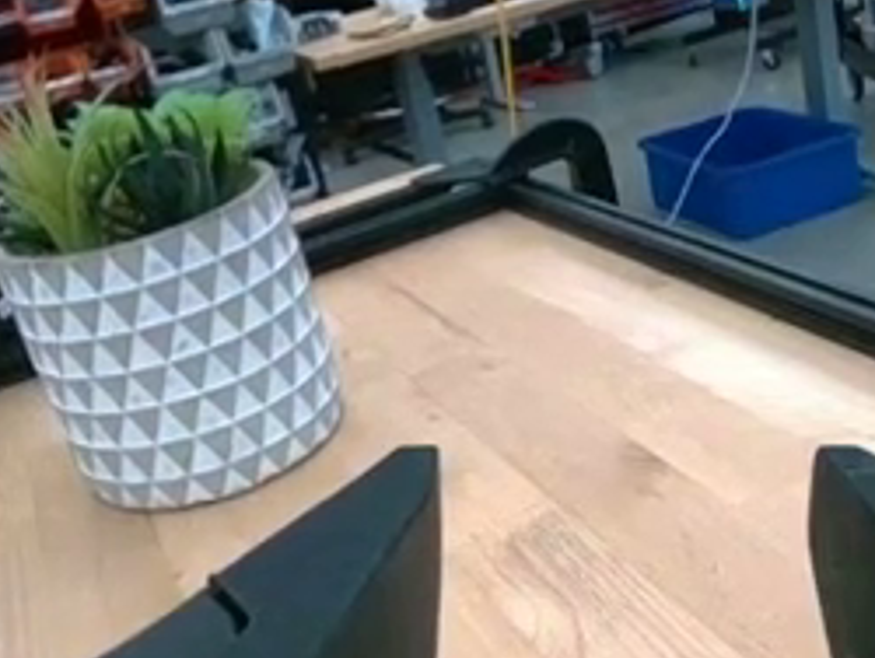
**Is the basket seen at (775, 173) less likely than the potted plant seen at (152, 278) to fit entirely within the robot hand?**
Yes

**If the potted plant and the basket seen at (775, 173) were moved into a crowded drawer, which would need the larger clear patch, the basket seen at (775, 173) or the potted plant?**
The basket

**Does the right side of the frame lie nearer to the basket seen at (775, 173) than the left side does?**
Yes

